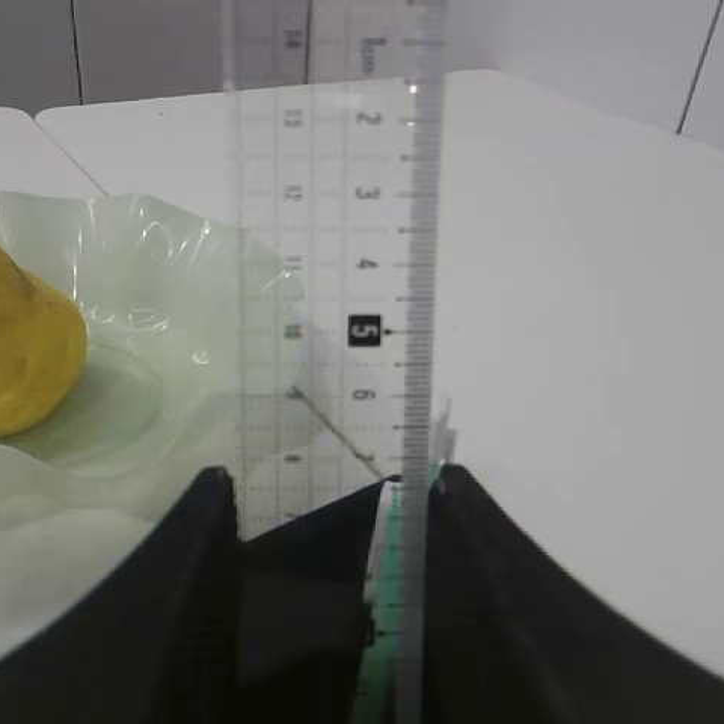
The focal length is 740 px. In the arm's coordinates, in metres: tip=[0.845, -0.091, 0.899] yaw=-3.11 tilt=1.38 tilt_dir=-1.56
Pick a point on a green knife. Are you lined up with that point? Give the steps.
Green knife: pixel (380, 604)
Spot straight below the gripper: (324, 502)
Offset right in the image ≈ 0.012 m
Offset up in the image ≈ -0.008 m
Image right, in the arm's axes = (cos(yaw), sin(yaw)) = (cos(-3.11), sin(-3.11)) = (-1.000, -0.032)
Image up, in the arm's axes = (-sin(yaw), cos(yaw)) = (0.032, -1.000)
Move = offset right × image right + offset up × image up = 0.012 × (-1.000, -0.032) + (-0.008) × (0.032, -1.000) = (-0.012, 0.008) m
New position = tip + move = (0.845, -0.091) + (-0.012, 0.008) = (0.833, -0.083) m
Length of the move = √((-0.012)² + 0.008²) = 0.014 m
Lined up (within 0.02 m)? 0.014 < 0.02, so yes
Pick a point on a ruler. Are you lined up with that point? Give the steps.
Ruler: pixel (334, 255)
Spot straight below the gripper: (324, 502)
Offset right in the image ≈ -0.003 m
Offset up in the image ≈ 0.016 m
Image right, in the arm's axes = (cos(yaw), sin(yaw)) = (cos(-3.11), sin(-3.11)) = (-1.000, -0.032)
Image up, in the arm's axes = (-sin(yaw), cos(yaw)) = (0.032, -1.000)
Move = offset right × image right + offset up × image up = -0.003 × (-1.000, -0.032) + 0.016 × (0.032, -1.000) = (0.004, -0.016) m
New position = tip + move = (0.845, -0.091) + (0.004, -0.016) = (0.849, -0.107) m
Length of the move = √(0.004² + (-0.016)²) = 0.016 m
Lined up (within 0.02 m)? 0.016 < 0.02, so yes
